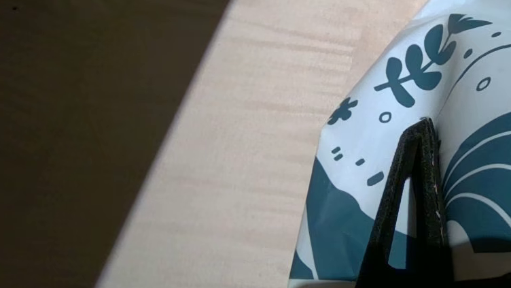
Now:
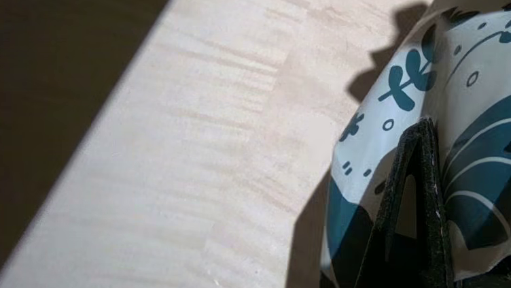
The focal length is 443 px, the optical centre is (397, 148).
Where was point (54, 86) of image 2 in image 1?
[131, 93]
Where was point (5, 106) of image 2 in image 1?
[88, 118]
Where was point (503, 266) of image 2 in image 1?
on the gripper
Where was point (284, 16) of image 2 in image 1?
out of view
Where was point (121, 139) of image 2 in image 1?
[200, 139]
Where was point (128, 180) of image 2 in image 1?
[212, 181]
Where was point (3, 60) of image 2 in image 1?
[83, 73]
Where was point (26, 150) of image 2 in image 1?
[110, 160]
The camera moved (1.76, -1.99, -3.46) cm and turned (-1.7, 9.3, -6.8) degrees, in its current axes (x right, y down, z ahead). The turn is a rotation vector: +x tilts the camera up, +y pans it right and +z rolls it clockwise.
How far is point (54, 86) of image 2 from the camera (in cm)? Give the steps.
Match in image 1: (131, 93)
Lens distortion: small
Corrected for the turn = (131, 93) rotated by (1.7, -9.3, 6.8) degrees = (31, 32)
Shift in y = 32 - 86 = -54 px
Pixels from centre = 32 - 148 = -116 px
Depth = (focal length * move down - pixels from centre * move ahead) / shift = (443 * (-1.99) - (-116) * (-3.46)) / (-54) = (-881.57 - 401.36) / (-54) = -1282.93 / (-54) = 23.8 cm
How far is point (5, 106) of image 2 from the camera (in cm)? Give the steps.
Match in image 1: (88, 118)
Lens distortion: too large to triangulate
Depth by eye ≈ 22.6 cm
